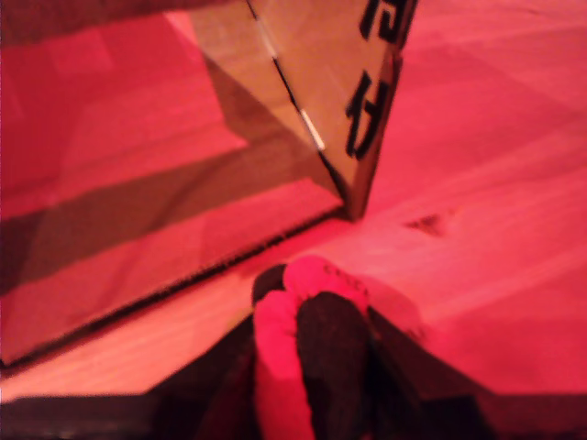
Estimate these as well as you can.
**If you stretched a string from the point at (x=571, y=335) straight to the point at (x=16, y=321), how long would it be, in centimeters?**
19.9cm

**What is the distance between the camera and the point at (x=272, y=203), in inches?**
6.8in

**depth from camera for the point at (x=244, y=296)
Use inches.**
6.4in

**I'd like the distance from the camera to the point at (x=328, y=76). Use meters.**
0.157m

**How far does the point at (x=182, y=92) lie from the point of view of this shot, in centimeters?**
17.4cm

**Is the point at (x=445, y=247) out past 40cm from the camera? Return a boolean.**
false

